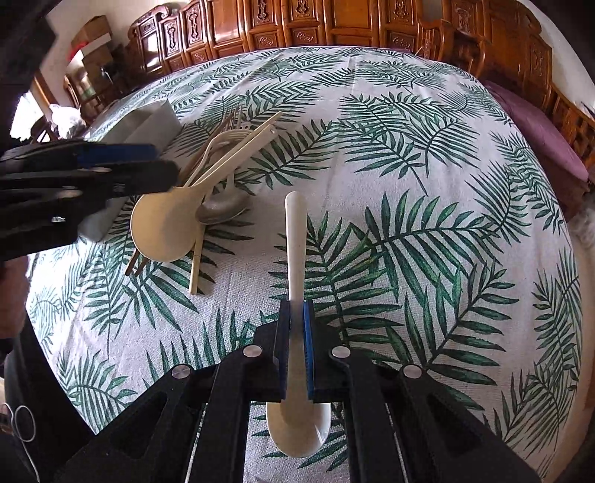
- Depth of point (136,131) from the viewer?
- Somewhere near 19.2 cm.
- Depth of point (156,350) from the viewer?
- Somewhere near 12.8 cm.
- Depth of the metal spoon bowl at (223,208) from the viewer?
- Somewhere near 15.7 cm.
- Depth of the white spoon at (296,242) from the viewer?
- Somewhere near 13.4 cm.
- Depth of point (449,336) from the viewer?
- Somewhere near 10.8 cm.
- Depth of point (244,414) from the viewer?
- Somewhere near 5.2 cm.
